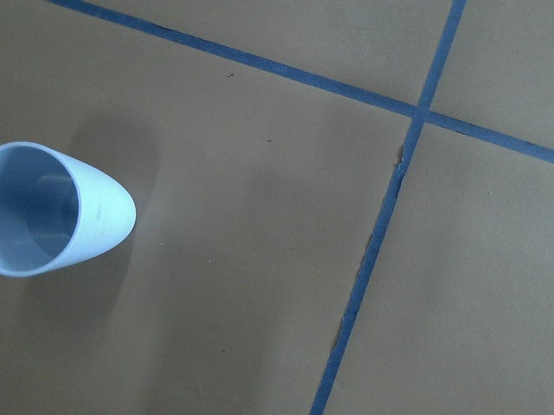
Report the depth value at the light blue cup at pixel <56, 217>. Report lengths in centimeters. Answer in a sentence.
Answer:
The range from the camera to the light blue cup at pixel <56, 217> is 31.6cm.
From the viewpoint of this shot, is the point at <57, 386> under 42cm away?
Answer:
yes
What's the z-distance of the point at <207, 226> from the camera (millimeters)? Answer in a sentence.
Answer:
The camera sees the point at <207, 226> at a depth of 330mm.
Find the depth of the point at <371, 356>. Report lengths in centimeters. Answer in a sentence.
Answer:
Measured from the camera, the point at <371, 356> is 31.7cm away.
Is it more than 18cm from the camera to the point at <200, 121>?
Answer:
yes
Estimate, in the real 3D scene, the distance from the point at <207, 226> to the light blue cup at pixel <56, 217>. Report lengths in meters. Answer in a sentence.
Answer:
From the point at <207, 226> to the light blue cup at pixel <56, 217> it is 0.118m.
